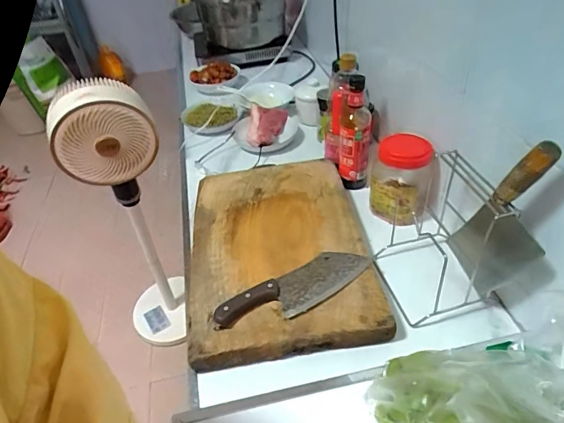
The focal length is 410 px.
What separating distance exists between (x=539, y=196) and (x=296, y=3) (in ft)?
3.441

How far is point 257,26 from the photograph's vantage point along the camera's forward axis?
4.242 ft

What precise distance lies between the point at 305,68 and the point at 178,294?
3.050 ft

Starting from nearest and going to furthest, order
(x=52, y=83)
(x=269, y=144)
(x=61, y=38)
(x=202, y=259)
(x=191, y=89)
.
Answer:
(x=202, y=259)
(x=269, y=144)
(x=191, y=89)
(x=52, y=83)
(x=61, y=38)

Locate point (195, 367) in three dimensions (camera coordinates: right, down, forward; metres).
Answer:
(-0.129, 0.232, 0.604)

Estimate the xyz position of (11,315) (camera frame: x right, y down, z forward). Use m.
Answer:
(-0.170, 0.065, 0.255)

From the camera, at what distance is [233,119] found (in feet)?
3.704

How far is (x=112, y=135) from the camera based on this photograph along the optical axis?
0.917 meters

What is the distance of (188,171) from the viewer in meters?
1.010

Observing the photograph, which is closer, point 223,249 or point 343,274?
point 343,274

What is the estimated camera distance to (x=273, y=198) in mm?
847

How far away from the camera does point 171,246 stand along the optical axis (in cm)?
213.6

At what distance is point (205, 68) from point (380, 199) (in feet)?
2.620

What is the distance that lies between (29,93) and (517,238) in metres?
2.578

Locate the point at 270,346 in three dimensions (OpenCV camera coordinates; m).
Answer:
(-0.017, 0.199, 0.596)

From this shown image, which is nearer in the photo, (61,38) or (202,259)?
(202,259)

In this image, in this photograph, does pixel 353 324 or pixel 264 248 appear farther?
pixel 264 248

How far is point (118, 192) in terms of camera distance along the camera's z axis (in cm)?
108.1

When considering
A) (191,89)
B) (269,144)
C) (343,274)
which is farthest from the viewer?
(191,89)

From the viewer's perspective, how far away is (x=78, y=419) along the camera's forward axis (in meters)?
0.276

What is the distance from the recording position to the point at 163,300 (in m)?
1.505

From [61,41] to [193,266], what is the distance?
2.334 m

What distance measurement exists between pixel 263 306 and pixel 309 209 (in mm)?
245
